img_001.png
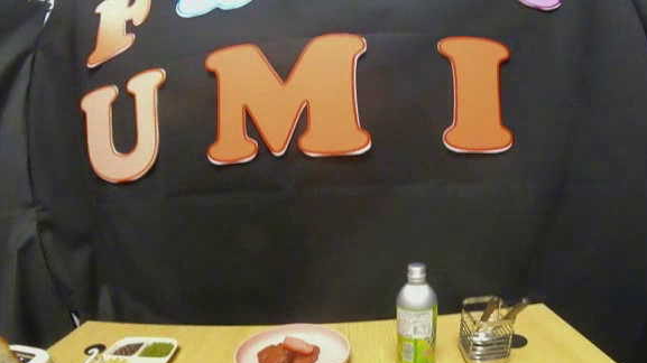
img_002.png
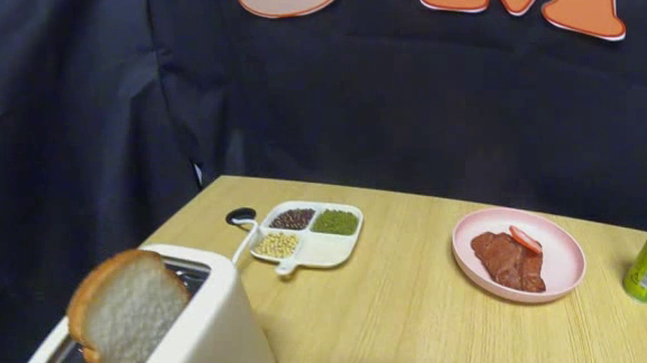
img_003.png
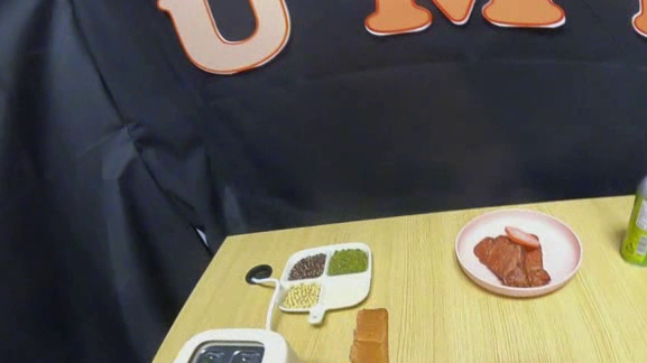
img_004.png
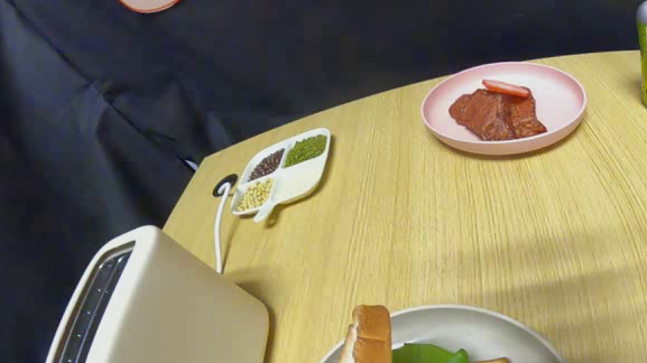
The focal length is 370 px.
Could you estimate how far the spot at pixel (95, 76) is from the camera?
81.5 cm
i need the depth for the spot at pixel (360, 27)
62.9 cm
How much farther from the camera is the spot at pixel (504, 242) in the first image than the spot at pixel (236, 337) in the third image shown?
43.3 cm
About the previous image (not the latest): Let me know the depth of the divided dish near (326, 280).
54.8 cm
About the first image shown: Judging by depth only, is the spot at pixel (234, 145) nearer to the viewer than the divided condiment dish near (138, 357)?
Nope
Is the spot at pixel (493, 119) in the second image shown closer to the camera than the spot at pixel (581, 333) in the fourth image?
Nope
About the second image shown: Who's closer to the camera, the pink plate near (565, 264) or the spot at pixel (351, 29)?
The pink plate near (565, 264)
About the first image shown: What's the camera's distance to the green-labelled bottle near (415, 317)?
46.7 cm
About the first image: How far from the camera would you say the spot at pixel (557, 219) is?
70.5 cm
